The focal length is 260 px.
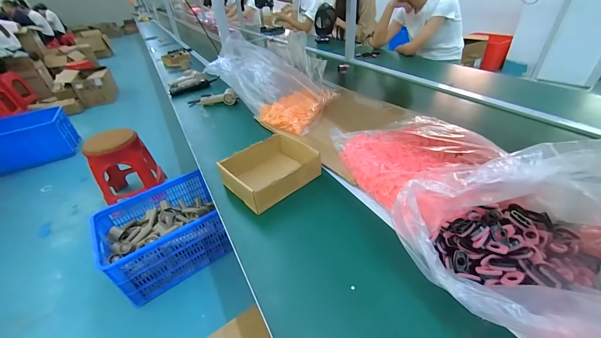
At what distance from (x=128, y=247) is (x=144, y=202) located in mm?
282

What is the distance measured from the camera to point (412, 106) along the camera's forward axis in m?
1.817

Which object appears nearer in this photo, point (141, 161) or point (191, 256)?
point (191, 256)

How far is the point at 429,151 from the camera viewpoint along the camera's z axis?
0.578 meters

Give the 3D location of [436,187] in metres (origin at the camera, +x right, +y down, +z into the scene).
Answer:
(0.202, 0.028, 0.390)

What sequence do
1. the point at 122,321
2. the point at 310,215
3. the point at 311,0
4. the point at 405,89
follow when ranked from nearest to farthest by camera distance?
the point at 310,215, the point at 122,321, the point at 405,89, the point at 311,0

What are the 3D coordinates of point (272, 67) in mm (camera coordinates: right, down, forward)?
(-96, -344, 891)

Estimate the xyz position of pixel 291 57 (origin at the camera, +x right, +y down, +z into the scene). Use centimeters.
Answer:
(-4.0, -47.2, 111.0)

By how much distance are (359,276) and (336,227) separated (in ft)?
0.391

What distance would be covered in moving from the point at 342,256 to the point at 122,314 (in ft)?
4.056

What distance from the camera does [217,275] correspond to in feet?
4.189

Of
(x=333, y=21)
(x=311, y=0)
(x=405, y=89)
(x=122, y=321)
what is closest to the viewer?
(x=122, y=321)

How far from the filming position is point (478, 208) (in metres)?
0.494

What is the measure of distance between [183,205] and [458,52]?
188.9 centimetres

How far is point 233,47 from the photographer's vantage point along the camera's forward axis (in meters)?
0.901

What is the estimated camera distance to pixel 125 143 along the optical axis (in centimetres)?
156.8

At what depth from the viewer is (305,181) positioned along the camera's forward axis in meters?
0.645

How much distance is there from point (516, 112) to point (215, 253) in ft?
5.569

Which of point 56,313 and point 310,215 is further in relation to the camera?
point 56,313

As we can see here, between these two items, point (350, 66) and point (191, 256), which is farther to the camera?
point (350, 66)

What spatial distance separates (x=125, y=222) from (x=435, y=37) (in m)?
2.025

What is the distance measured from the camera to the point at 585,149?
0.330m

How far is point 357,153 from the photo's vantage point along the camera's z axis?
68.0 cm
